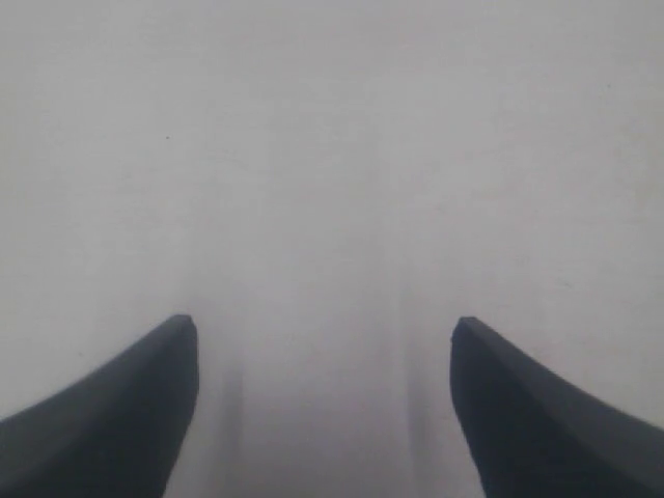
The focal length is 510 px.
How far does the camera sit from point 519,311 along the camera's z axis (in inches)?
8.29

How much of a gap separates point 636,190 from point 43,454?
0.248 meters

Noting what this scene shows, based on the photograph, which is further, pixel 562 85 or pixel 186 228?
pixel 562 85

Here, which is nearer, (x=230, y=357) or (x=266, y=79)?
(x=230, y=357)

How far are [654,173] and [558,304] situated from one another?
8.2cm

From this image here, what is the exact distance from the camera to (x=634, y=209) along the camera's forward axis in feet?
0.755

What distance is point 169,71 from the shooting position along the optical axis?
24.0 centimetres

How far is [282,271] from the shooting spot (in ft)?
0.690

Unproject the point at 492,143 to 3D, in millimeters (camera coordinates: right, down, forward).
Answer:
(75, -38, 237)

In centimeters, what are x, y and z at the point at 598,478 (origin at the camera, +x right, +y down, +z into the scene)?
(3.2, 3.0, 6.1)

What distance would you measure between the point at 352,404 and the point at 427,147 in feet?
0.384

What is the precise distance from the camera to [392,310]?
0.208m

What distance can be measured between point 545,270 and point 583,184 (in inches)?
1.85

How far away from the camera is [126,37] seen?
245 millimetres

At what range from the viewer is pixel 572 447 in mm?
67

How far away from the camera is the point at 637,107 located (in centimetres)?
24.9

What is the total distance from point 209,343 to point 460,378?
0.375ft

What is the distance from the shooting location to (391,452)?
18.9cm

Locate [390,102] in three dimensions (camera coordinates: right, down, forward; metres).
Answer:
(0.029, -0.059, 0.242)

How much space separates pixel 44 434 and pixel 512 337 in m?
0.179

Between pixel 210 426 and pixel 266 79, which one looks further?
pixel 266 79
